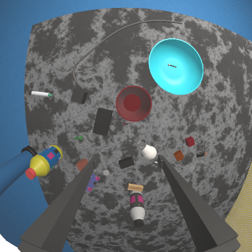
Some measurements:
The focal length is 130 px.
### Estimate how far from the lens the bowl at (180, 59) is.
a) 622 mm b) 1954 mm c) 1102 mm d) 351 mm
d)

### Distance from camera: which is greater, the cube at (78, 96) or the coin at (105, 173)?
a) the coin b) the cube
a)

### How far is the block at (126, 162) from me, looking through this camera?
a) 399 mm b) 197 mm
a)

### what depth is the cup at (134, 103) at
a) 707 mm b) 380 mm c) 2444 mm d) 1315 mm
b)

